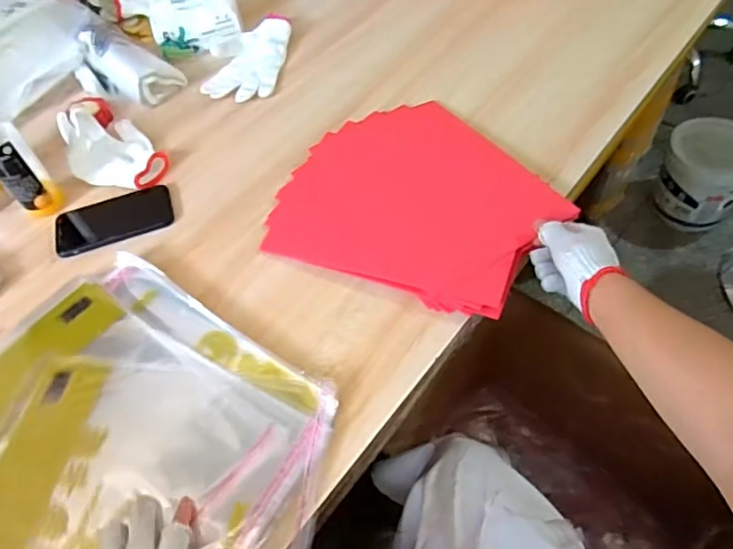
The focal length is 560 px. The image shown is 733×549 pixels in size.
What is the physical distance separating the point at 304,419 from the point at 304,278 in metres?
0.18

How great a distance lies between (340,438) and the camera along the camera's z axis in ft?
1.75

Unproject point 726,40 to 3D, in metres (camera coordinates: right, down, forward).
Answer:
(1.238, -0.806, 1.915)

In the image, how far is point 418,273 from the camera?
0.65 metres

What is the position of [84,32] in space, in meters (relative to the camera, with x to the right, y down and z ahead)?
(-0.445, -0.382, 0.878)

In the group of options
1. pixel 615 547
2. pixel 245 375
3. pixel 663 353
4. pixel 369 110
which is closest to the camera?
pixel 663 353

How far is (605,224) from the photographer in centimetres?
166.4

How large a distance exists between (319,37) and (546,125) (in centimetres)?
41.2

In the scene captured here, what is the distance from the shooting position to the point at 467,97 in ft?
2.68

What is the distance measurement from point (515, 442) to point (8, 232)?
1.10 meters

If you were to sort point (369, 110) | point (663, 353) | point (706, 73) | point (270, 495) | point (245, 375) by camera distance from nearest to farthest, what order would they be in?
point (663, 353) < point (270, 495) < point (245, 375) < point (369, 110) < point (706, 73)

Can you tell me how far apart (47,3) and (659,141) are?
4.804 ft

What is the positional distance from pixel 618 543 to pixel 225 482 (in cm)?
94.3

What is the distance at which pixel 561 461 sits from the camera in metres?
1.19

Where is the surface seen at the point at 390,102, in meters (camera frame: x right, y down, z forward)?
(0.036, -0.253, 0.818)

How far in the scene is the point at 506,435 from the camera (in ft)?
4.35

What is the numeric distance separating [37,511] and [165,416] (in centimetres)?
13.3

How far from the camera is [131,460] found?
0.53 meters

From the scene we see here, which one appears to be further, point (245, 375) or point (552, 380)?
point (552, 380)

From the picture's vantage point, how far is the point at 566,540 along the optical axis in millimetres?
573

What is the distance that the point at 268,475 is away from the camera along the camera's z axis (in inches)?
20.25

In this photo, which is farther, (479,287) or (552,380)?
(552,380)

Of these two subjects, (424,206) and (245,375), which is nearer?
(245,375)
